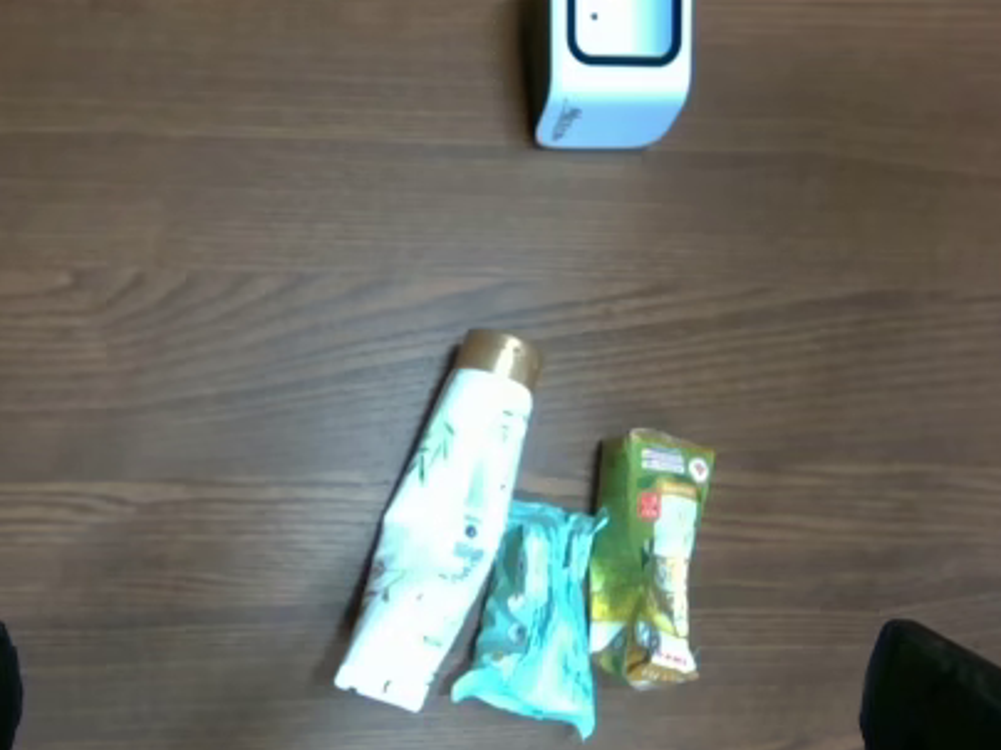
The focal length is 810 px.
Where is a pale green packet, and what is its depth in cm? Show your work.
Location: (531, 676)
Endpoints: (521, 714), (580, 515)
Apparent size = sqrt((580 - 521)**2 + (714 - 515)**2) = 208 px
Actual size ~ 11.3 cm
Distance from the camera = focal length * actual size / apparent size = 810 * 11.3 / 208 = 44.0 cm
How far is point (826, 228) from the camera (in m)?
0.55
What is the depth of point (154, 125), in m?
0.49
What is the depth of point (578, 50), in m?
0.47
